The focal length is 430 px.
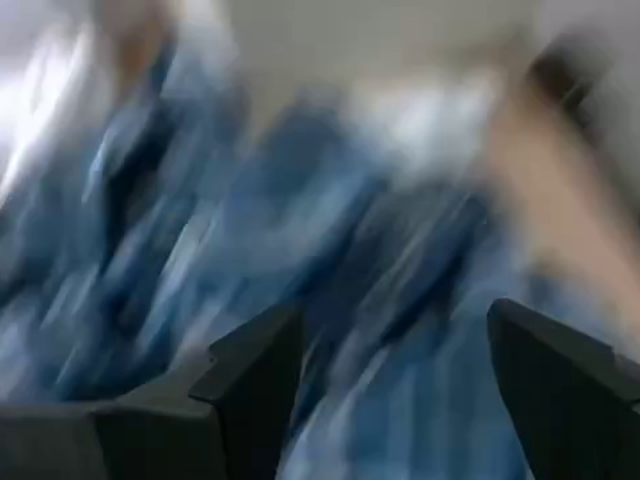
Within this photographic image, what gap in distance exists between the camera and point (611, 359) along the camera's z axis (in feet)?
0.218

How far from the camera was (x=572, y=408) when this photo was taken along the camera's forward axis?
66 millimetres

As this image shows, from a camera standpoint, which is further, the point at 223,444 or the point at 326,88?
the point at 326,88

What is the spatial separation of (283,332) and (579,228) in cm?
33.1

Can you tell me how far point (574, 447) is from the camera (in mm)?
66

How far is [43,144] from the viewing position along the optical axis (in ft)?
0.969

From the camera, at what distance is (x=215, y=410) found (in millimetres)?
60

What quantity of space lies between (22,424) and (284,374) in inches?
2.17

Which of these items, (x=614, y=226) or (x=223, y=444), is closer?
(x=223, y=444)

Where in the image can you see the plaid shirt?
(372, 267)

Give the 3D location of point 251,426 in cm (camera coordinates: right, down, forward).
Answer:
(-1.1, 3.1, 7.2)

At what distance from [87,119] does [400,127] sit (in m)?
0.219

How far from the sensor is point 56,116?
11.59 inches

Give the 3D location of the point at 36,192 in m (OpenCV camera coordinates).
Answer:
(-0.181, -0.030, 0.294)

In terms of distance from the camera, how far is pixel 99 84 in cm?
30.9

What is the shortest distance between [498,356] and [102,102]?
1.015ft

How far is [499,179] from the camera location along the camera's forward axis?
0.336 metres

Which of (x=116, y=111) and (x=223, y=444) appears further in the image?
(x=116, y=111)
